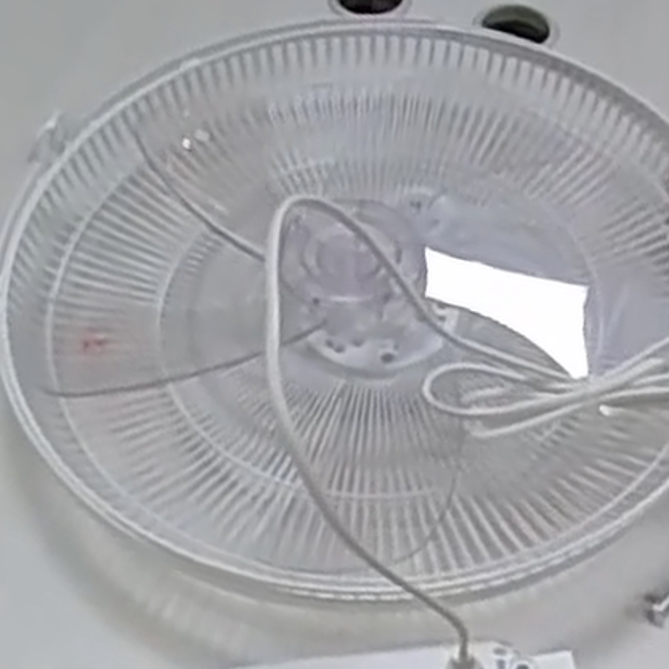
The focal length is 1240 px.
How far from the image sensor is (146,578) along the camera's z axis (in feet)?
2.286

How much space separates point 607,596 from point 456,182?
0.972ft

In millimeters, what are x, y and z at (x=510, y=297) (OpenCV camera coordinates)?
(104, -22, 723)

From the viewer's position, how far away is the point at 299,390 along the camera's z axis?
29.31 inches

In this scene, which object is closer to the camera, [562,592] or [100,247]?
[562,592]

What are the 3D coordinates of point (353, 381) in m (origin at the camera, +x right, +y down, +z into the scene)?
(0.012, 0.028, 0.752)

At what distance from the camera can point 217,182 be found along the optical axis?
0.845 m

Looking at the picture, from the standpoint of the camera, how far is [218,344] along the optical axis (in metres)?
0.743

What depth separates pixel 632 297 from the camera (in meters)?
0.772

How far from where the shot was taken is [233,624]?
2.227 feet

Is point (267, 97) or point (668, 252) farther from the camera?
point (267, 97)

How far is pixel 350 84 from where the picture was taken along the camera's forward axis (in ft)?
2.900

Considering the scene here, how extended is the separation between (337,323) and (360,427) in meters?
0.066

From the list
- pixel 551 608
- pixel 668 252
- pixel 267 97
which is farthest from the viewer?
pixel 267 97

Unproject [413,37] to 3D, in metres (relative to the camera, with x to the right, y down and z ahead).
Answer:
(0.055, -0.208, 0.863)

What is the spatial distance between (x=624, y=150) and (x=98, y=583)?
0.434m

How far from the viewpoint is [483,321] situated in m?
0.738

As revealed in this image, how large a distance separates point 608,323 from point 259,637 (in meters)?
0.290

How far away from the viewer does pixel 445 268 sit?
2.383 feet

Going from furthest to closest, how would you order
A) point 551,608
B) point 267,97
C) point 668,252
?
point 267,97, point 668,252, point 551,608

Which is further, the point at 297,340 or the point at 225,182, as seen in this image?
the point at 225,182

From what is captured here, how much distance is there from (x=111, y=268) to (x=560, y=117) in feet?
1.047

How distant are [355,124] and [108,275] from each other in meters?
0.228
